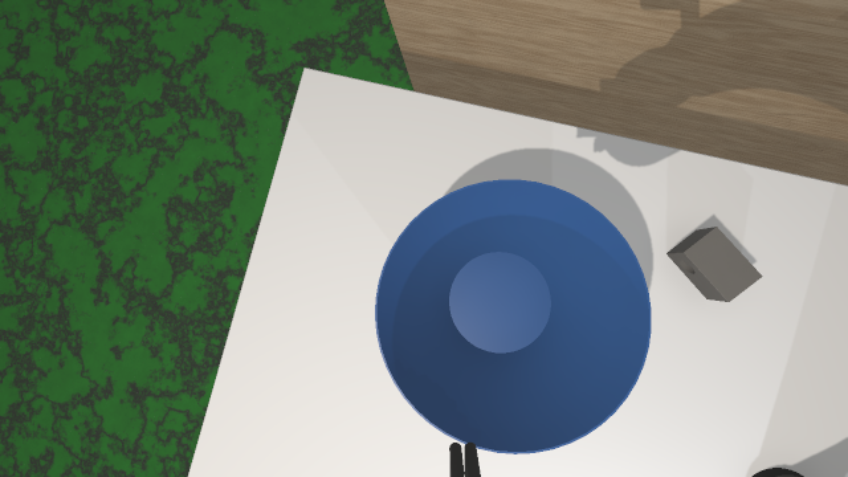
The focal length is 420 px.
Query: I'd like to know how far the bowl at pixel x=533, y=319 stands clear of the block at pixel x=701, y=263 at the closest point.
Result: 11.5 cm.
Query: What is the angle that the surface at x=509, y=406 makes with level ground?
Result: 64 deg.
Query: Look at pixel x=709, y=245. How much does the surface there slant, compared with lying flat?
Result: 0 deg.
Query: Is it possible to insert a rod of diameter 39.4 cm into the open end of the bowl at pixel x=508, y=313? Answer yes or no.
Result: No.
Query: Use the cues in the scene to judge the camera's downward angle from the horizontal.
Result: 82 deg.
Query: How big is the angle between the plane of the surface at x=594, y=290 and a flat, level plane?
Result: 64 deg.
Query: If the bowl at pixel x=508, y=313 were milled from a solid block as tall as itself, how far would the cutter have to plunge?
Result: 13.4 cm.
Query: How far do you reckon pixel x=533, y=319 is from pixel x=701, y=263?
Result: 19.8 cm.
